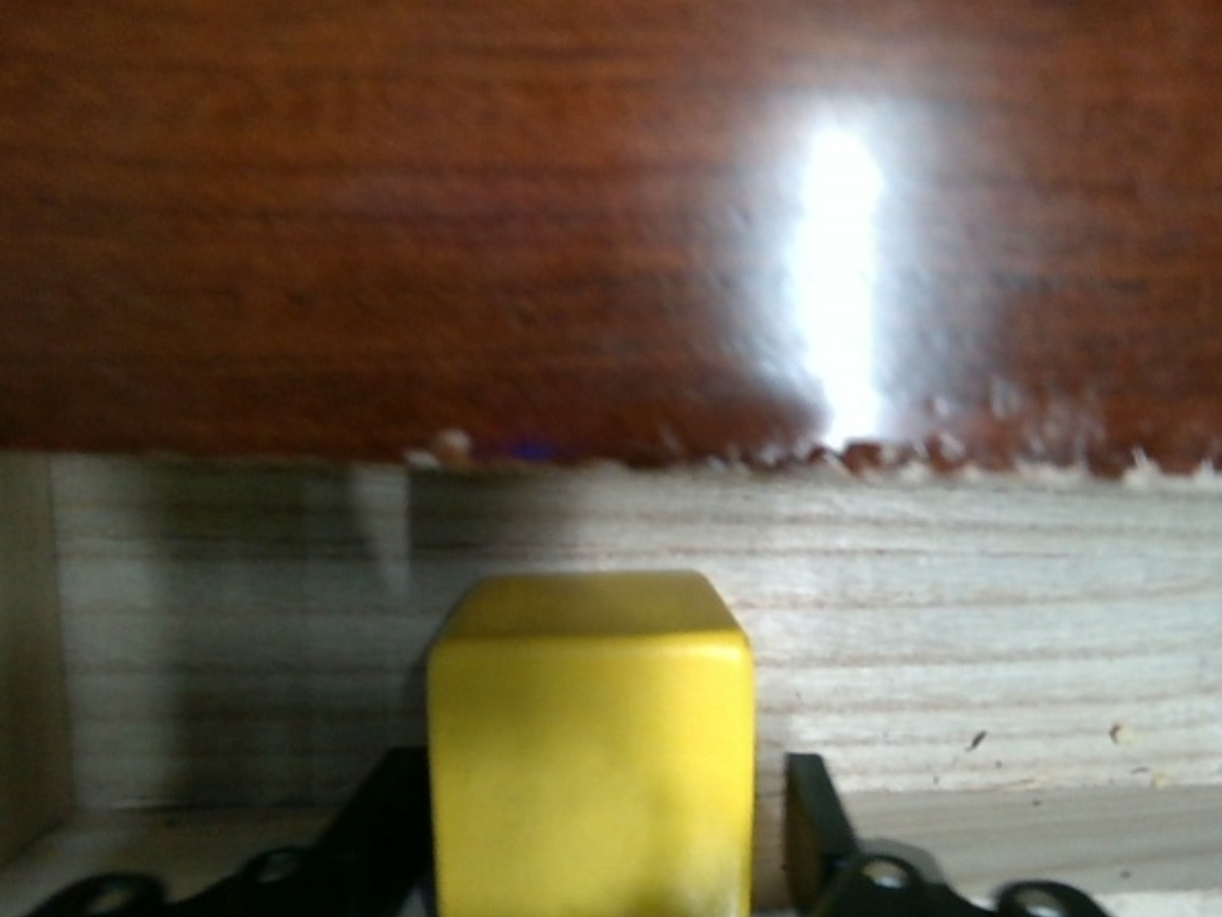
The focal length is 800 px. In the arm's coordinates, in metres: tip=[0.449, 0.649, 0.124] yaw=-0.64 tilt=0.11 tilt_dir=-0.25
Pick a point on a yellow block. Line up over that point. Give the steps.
Yellow block: at (592, 699)
Spot straight below the gripper: (612, 788)
Offset right in the image ≈ -0.003 m
Offset up in the image ≈ 0.031 m
Image right, in the arm's axes = (cos(yaw), sin(yaw)) = (cos(-0.64), sin(-0.64)) = (0.802, -0.597)
Image up, in the arm's axes = (-sin(yaw), cos(yaw)) = (0.597, 0.802)
Move = offset right × image right + offset up × image up = -0.003 × (0.802, -0.597) + 0.031 × (0.597, 0.802) = (0.016, 0.027) m
Goal = tip + move = (0.449, 0.649) + (0.016, 0.027) = (0.465, 0.676) m
Distance to move = √(0.016² + 0.027²) = 0.031 m
Lined up already (within 0.02 m)? 0.031 ≥ 0.02, so no
